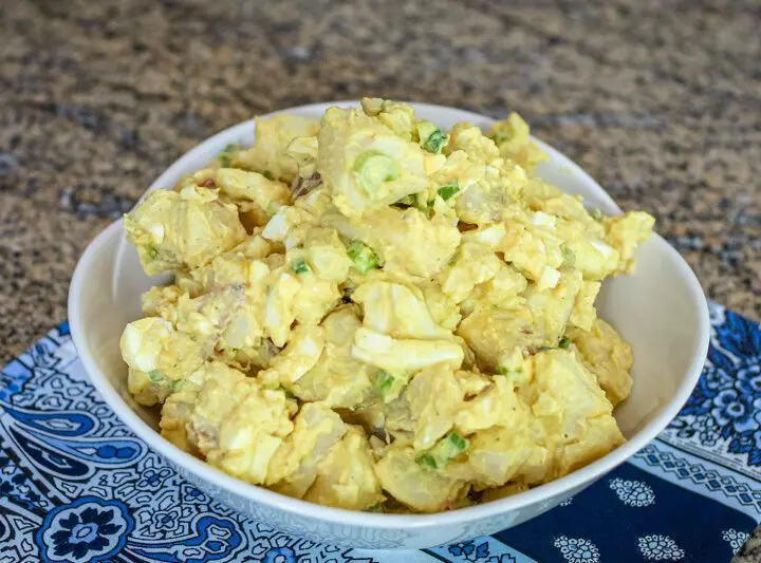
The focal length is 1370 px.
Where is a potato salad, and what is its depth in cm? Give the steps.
Pixel: (383, 314)
Edge pixels: (146, 293), (628, 348)
Span in the image = √((628 − 146)² + (348 − 293)²) = 485 px
Real span ≈ 12.9 cm
Distance from the camera = focal length × real span / span in the image = 1370 × 12.9 / 485 = 36.4 cm
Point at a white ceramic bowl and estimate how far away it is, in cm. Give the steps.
Pixel: (624, 303)
Edge pixels: (85, 367), (698, 367)
Span in the image = 698 − 85 = 613 px
Real span ≈ 17.7 cm
Distance from the camera = focal length × real span / span in the image = 1370 × 17.7 / 613 = 39.6 cm
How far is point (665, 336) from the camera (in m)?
0.410
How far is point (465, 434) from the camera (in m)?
0.351
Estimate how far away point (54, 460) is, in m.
0.414
